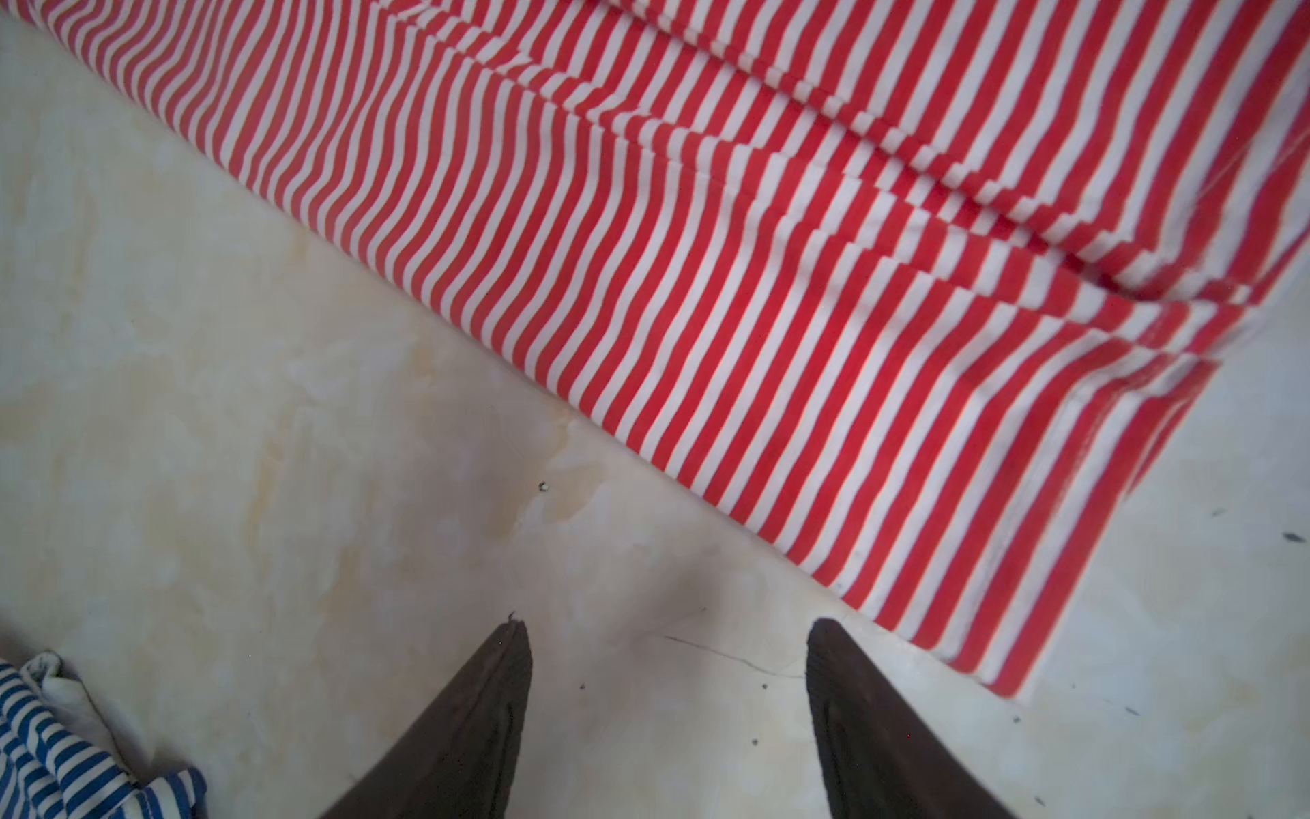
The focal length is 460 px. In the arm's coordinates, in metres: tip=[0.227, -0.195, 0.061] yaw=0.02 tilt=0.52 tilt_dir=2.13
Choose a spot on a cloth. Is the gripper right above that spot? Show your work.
Cloth: at (889, 251)
Where the gripper would land: (703, 561)
Gap right in the picture ~ 0.053 m
Gap up in the picture ~ 0.087 m
Picture right, in the arm's axes = (cos(yaw), sin(yaw)) = (cos(0.02), sin(0.02)) = (1.000, 0.020)
Picture up, in the arm's axes = (-sin(yaw), cos(yaw)) = (-0.020, 1.000)
Move = gap right * picture right + gap up * picture up = 0.053 * (1.000, 0.020) + 0.087 * (-0.020, 1.000) = (0.051, 0.088) m
New position = tip + move = (0.227, -0.195) + (0.051, 0.088) = (0.278, -0.107) m
Distance to move = sqrt(0.051**2 + 0.088**2) = 0.102 m
Lined up (within 0.02 m)? 0.102 >= 0.02, so no
